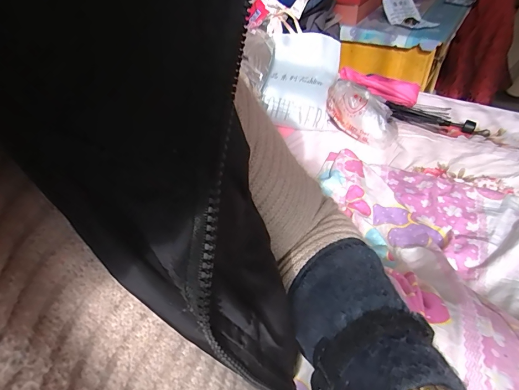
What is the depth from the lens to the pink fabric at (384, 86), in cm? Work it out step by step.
Opposite edges: (339, 77), (418, 96)
Physical size across the view ~ 26.8 cm
Size in pixels = sqrt((418 - 339)**2 + (96 - 77)**2) = 81 px
Focal length ~ 350 px
Distance from the camera = focal length * physical size / size in pixels = 350 * 26.8 / 81 = 115.8 cm
